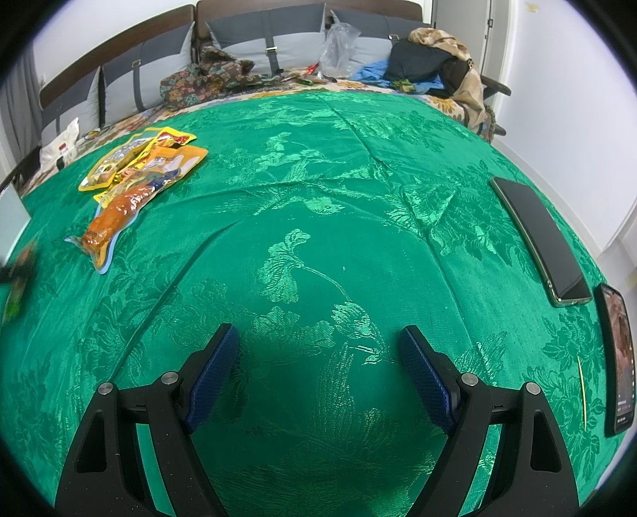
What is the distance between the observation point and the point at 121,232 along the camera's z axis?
0.171 meters

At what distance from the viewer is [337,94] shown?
1.368ft

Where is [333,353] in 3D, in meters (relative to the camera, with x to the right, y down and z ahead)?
(0.009, 0.044, 0.115)

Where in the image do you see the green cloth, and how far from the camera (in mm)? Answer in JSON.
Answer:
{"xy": [318, 207], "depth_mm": 182}

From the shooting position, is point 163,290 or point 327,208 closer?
point 163,290

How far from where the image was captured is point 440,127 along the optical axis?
1.045 ft

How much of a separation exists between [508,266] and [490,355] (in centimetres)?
7.9

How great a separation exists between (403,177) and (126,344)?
0.847ft

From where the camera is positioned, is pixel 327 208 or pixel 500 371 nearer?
pixel 500 371

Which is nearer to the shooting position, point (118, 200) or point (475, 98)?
point (118, 200)

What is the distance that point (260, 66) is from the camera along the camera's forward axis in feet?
2.751

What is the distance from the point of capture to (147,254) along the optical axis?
0.508 ft

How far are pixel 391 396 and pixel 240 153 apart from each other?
0.866 ft

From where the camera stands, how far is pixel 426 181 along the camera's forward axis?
20.7 cm

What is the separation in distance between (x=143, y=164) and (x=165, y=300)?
21.4 centimetres

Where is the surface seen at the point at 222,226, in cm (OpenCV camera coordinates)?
(-6.8, -2.7, 17.1)

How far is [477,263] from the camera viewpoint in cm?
14.7

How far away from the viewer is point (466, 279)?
0.139m
